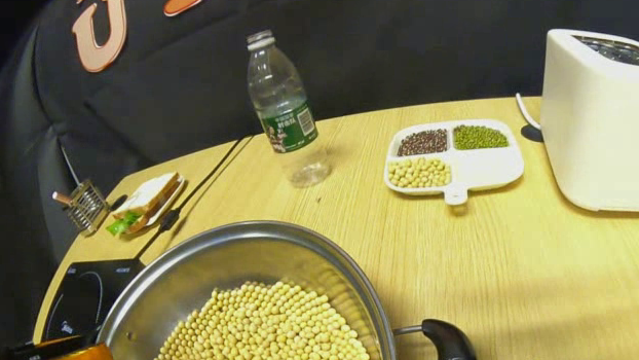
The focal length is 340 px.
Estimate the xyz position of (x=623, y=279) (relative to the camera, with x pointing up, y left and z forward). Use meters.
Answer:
(-0.079, -0.219, 0.158)

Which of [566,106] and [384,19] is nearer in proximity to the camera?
[566,106]

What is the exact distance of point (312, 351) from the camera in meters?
0.208

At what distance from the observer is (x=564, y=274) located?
189 millimetres

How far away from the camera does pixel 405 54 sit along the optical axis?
0.516 meters

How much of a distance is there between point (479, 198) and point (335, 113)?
0.387 metres

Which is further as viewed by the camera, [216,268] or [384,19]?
[384,19]

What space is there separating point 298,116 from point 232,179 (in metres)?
0.210

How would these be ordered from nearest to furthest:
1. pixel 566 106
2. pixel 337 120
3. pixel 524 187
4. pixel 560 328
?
pixel 560 328, pixel 566 106, pixel 524 187, pixel 337 120

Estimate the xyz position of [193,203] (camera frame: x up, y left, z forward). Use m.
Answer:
(-0.033, 0.212, 0.520)

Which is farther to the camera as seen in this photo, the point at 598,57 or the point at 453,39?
the point at 453,39

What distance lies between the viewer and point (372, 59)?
0.538m

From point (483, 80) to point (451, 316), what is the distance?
1.552 feet

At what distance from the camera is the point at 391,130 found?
0.495 meters

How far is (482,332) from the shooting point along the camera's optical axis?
0.180 m

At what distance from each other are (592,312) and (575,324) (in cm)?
1.8

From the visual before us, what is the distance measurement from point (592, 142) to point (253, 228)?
0.903ft

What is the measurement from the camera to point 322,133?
578 millimetres

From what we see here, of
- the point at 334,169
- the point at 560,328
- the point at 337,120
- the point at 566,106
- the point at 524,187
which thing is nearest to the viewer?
the point at 560,328

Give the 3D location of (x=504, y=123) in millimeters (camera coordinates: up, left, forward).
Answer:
(90, -230, 376)

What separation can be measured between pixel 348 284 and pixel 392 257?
0.315 ft

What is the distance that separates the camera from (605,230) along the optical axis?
20.2 centimetres

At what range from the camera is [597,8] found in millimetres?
338
